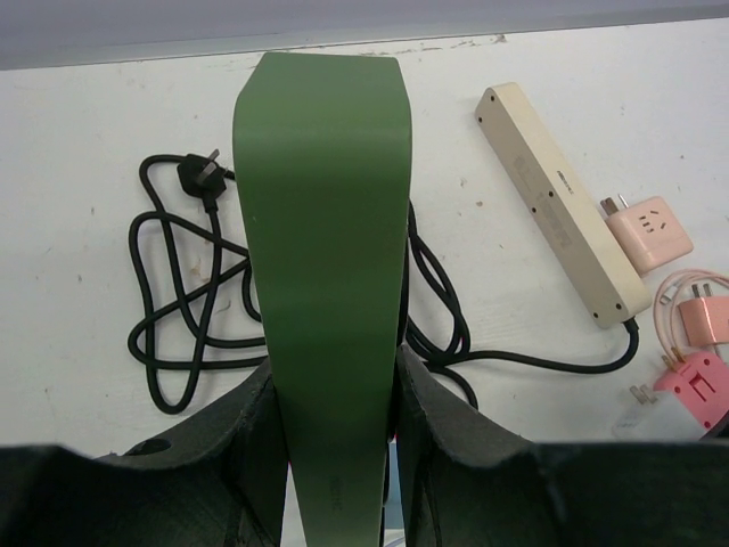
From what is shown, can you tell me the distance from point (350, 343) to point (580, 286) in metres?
0.365

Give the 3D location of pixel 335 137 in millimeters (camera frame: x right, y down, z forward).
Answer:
(-6, -23, 71)

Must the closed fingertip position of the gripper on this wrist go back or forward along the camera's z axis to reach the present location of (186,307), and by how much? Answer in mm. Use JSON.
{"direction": "forward", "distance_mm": 196}

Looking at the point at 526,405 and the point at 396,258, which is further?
the point at 526,405

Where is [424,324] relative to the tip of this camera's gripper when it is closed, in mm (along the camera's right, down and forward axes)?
(54, 16, 240)

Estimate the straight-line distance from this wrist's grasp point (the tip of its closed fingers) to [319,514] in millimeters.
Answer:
55

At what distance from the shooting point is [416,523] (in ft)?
0.300

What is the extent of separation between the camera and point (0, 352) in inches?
13.39

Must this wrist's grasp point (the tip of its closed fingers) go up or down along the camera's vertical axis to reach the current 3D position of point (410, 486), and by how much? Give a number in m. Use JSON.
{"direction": "down", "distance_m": 0.023}

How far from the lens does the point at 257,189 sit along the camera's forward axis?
0.243 ft

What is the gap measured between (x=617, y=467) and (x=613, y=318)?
0.400m

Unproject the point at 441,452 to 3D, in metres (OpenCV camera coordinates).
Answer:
(0.010, 0.026, 0.066)

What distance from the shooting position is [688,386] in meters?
0.380

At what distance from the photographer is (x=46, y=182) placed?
38.8cm

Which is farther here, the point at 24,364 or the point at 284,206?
the point at 24,364

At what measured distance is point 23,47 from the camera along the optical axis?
1.408 feet

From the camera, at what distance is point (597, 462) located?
33 millimetres

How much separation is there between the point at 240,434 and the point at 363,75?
0.071 meters

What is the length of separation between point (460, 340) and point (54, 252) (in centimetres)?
34.6

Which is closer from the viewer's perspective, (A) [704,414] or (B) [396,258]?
(B) [396,258]

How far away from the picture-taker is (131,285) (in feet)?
1.206

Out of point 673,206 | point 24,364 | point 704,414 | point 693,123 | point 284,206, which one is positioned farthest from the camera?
point 693,123

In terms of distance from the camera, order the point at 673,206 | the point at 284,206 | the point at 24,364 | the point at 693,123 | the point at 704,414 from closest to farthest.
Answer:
the point at 284,206, the point at 24,364, the point at 704,414, the point at 673,206, the point at 693,123

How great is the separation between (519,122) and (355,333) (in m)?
0.378

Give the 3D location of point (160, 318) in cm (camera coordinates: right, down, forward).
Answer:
(-16.8, 3.3, 35.0)

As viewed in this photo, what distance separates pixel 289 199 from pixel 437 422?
49 mm

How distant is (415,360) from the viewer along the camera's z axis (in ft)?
0.415
